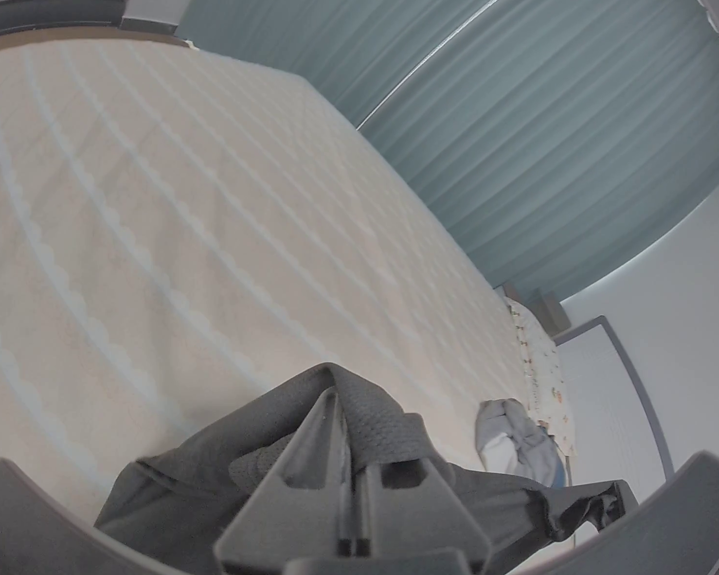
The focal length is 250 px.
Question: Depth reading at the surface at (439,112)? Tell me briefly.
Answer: Roughly 1068 millimetres.

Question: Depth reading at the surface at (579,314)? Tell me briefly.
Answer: Roughly 1283 millimetres.

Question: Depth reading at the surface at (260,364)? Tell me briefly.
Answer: Roughly 234 millimetres.

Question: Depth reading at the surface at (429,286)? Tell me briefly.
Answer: Roughly 620 millimetres.

